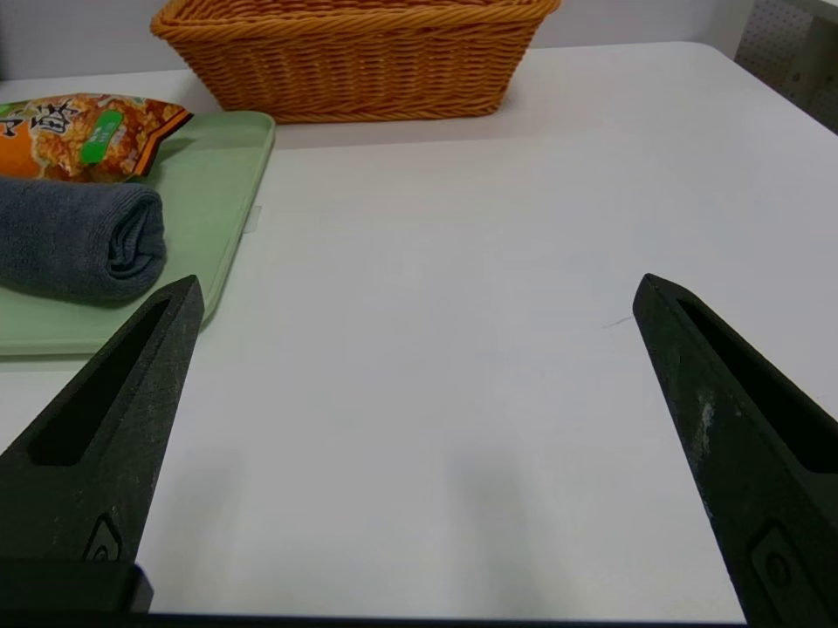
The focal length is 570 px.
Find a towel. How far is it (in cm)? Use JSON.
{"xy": [58, 238], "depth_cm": 27.3}
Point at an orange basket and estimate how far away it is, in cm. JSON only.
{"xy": [298, 59], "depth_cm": 40.8}
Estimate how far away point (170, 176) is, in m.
0.397
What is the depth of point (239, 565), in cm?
18.9
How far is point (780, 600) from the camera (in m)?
0.072
